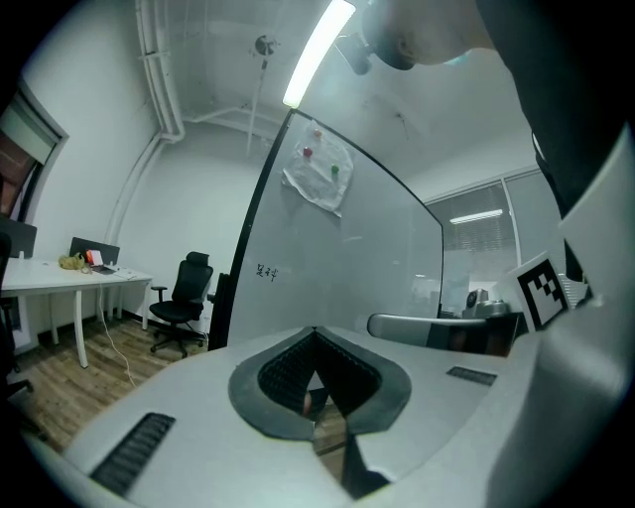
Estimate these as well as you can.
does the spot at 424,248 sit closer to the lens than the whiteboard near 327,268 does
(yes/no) no
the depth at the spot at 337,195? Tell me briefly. Depth: 44.0 centimeters.
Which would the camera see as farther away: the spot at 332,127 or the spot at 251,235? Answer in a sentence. The spot at 332,127 is farther.
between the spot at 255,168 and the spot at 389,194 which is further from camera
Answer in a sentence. I'd go with the spot at 255,168.
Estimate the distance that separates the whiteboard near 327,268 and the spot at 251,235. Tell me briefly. About 21.5 centimeters, straight-line.
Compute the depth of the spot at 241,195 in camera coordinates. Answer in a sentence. I'd say 205.9 centimeters.
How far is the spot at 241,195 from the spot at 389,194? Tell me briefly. Straight line: 215.9 centimeters.
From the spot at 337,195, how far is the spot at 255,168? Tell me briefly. ~237.2 centimeters
